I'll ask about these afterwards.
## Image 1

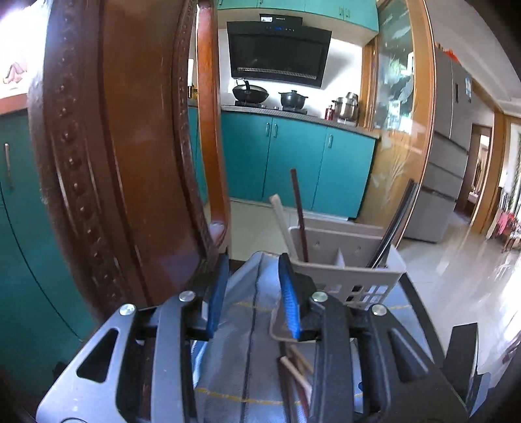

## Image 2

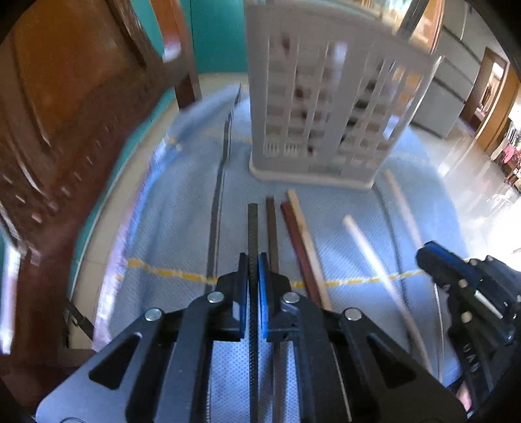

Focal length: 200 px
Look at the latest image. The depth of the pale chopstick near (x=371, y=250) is 0.14 m.
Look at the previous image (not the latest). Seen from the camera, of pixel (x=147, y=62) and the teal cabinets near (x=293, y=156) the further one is the teal cabinets near (x=293, y=156).
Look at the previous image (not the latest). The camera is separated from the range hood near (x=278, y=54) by 1.43 m.
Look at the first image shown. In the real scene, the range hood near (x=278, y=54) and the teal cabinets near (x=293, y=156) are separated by 1.04 m, point to point.
